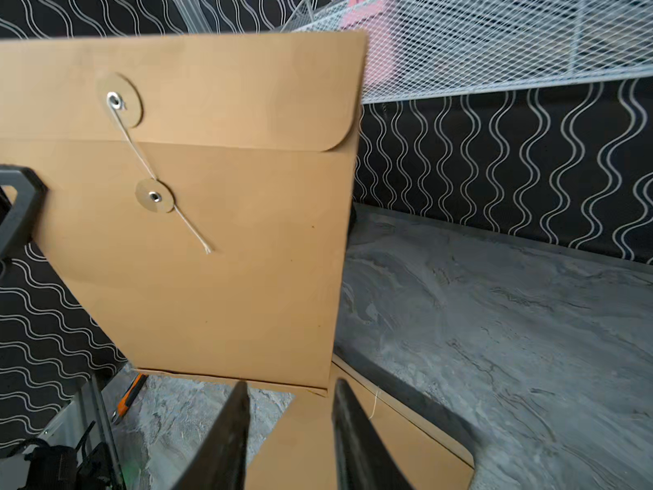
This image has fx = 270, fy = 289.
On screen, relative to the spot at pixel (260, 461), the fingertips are higher.
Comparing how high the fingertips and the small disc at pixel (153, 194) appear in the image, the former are lower.
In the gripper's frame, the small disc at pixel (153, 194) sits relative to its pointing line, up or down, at 4 cm up.
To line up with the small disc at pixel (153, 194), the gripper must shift left.
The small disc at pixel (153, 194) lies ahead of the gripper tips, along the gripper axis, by 10 cm.
